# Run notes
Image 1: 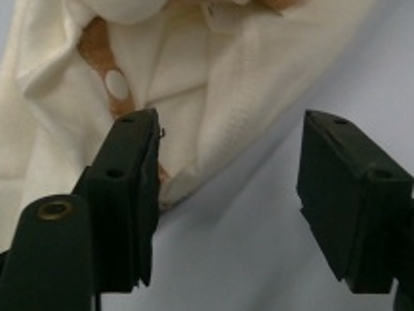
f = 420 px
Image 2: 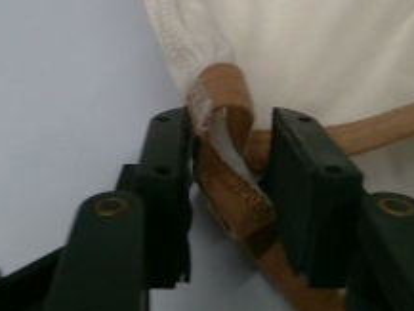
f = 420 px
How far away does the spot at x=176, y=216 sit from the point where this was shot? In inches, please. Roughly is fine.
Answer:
3 inches.
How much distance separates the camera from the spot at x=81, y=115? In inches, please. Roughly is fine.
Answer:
5 inches.
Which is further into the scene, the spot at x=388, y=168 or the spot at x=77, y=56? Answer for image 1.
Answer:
The spot at x=77, y=56.
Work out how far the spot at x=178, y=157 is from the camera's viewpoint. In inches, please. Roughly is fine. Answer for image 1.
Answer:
4 inches.
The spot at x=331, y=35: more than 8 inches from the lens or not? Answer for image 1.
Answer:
No.
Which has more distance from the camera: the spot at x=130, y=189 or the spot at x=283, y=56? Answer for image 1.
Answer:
The spot at x=283, y=56.
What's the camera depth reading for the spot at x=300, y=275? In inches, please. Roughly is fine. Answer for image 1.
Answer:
4 inches.
